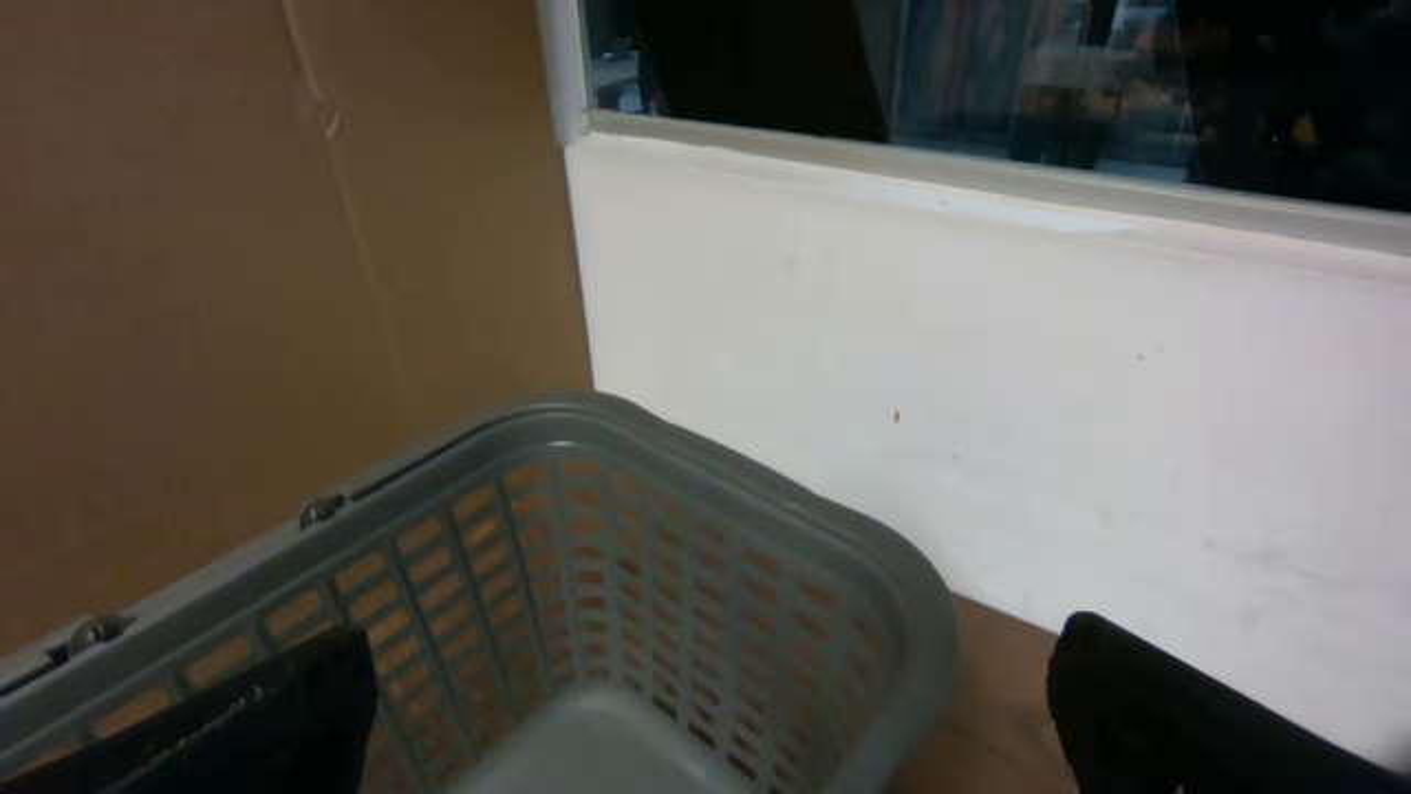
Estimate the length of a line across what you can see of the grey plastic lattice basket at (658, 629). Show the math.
True size ≈ 35.2 cm
Edge pixels: (162, 591), (947, 595)
Size in the image = sqrt((947 - 162)^2 + (595 - 591)^2) = 785 px
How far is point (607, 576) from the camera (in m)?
0.485
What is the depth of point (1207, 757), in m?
0.067
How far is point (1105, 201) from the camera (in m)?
0.470
